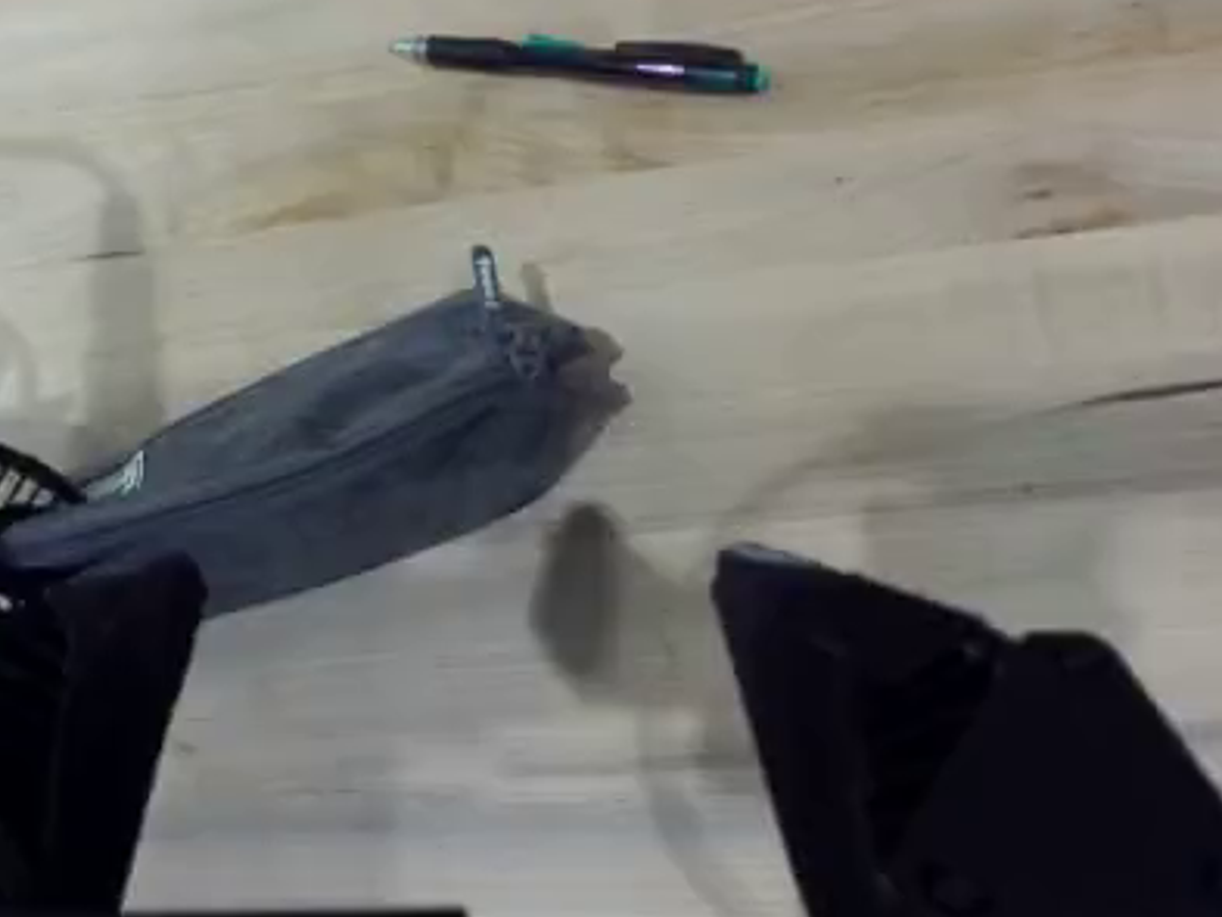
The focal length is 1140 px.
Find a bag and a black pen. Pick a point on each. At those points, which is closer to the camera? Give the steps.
Bag: at (424, 424), depth ≈ 36.2 cm
Black pen: at (694, 66), depth ≈ 41.7 cm
Depths: 36.2 < 41.7
Closer to the camera: bag
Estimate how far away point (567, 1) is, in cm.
43.9
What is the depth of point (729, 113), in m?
0.422
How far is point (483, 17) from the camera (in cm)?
44.7
